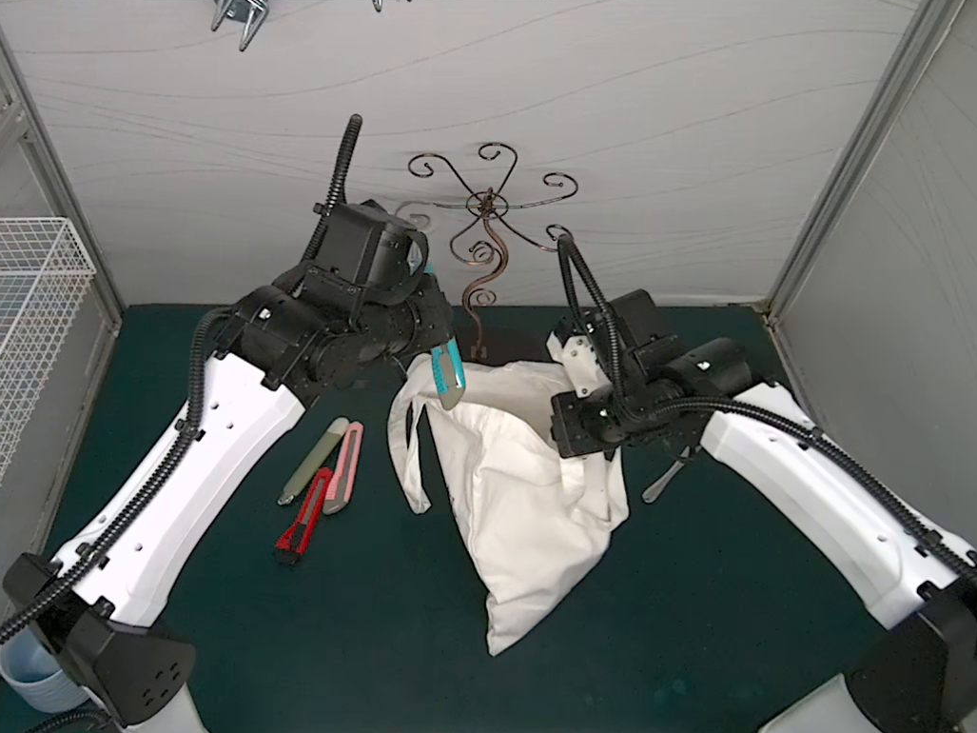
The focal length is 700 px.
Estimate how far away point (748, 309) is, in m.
1.271
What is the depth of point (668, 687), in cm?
83.6
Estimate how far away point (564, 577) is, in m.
0.826
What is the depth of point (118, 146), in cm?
101.7
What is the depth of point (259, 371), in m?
0.472
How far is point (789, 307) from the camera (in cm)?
125.0
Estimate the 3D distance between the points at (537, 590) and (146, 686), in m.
0.480
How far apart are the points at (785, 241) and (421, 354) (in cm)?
82.9
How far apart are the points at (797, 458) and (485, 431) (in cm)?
32.9
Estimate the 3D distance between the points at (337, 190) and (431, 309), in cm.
15.5
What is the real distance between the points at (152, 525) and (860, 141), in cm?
107.4
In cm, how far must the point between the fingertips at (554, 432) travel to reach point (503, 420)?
8.9
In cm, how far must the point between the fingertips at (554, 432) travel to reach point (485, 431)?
10.2
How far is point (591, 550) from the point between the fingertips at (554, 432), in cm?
15.4
